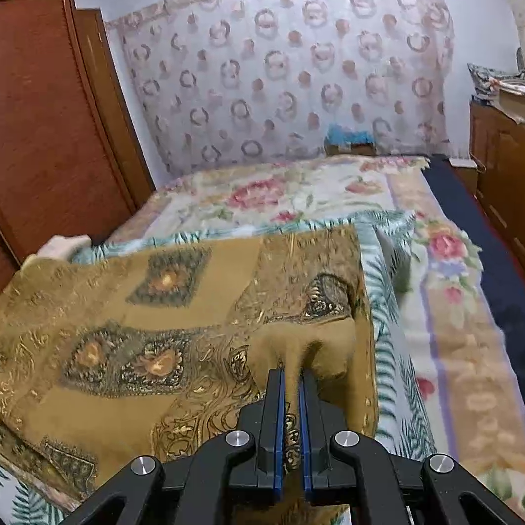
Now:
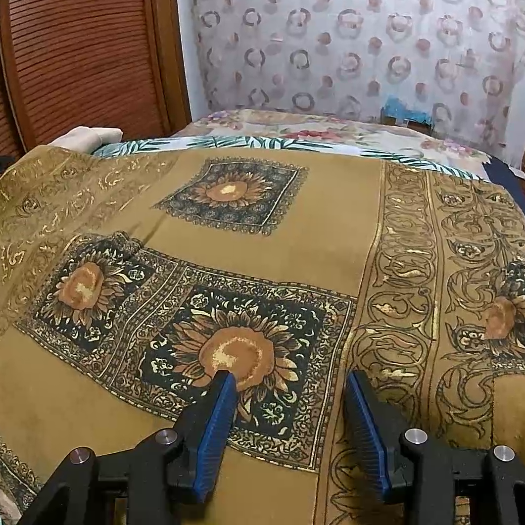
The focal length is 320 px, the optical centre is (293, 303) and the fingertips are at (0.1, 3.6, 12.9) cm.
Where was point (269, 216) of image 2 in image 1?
[188, 294]
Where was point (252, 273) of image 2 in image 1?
[175, 327]
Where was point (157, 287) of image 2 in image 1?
[128, 345]
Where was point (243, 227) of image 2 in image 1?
[174, 305]
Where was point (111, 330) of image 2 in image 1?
[107, 370]
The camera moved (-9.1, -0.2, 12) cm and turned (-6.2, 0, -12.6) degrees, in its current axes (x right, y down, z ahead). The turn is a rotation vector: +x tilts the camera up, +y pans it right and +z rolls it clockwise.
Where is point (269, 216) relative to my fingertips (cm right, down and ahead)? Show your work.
In image 1: (188, 294)
Lens distortion: too large to triangulate
Depth by eye ≈ 17.6 cm
Right of the camera ≈ -1.3 cm
Down from the camera ≈ -5.0 cm
Offset = (right, down, depth) − fingertips = (-1.3, -5.0, 17.6) − (0.1, 3.6, 12.9) = (-1.4, -8.6, 4.7) cm
Would closing now pinch that exact spot? no
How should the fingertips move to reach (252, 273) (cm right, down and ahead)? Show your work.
In image 1: (175, 327)
Lens distortion: too large to triangulate
Depth by eye ≈ 14.8 cm
Right of the camera = (x − centre x) × depth / focal length = (252 − 293) × 14.8 / 320 = -1.9 cm
Down from the camera = (y − centre y) × depth / focal length = (273 − 303) × 14.8 / 320 = -1.4 cm
Offset = (right, down, depth) − fingertips = (-1.9, -1.4, 14.8) − (0.1, 3.6, 12.9) = (-2.0, -5.0, 1.9) cm
Would closing now pinch that exact spot? no
